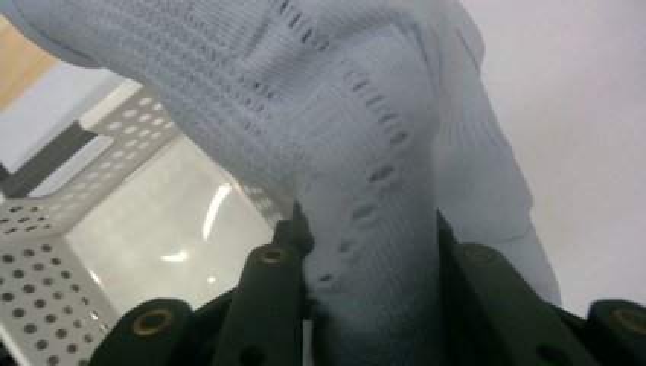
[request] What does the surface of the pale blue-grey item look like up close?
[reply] It has a ribbed knit with rows of small openwork holes.
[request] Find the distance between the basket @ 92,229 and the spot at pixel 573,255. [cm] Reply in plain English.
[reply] 43.9 cm or so.
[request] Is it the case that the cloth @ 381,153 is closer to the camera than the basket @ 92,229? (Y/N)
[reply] Y.
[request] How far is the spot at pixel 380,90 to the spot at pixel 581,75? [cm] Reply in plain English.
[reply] The distance is about 29.7 cm.
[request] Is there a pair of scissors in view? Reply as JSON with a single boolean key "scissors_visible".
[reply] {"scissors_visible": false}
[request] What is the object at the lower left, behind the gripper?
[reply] It is a white plastic basket with holes in its sides.
